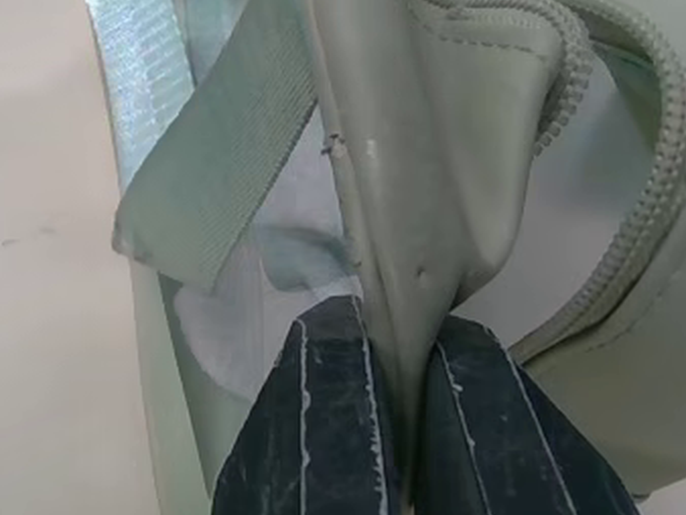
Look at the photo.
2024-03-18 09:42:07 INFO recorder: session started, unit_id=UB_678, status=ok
Please determine whether pixel (664, 284) is closer to the camera than pixel (21, 215). Yes or no?
yes

Measure the sage fabric located at (388, 136) to pixel (457, 420), straight line. Measure in inches. Number only.
1.3

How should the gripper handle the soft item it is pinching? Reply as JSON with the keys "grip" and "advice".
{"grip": "gentle but firm", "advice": "Hold the folded material between both fingers and move slowly so it doesn't slip or snag on the zip."}

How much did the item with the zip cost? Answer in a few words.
Can't tell from the photo

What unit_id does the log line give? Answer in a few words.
UB_678

In this picture, how far from the camera is the sage fabric located at (388, 136) in inches? Number only.
3.4

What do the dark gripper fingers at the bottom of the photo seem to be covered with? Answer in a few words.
Dark tape or fabric-like strips

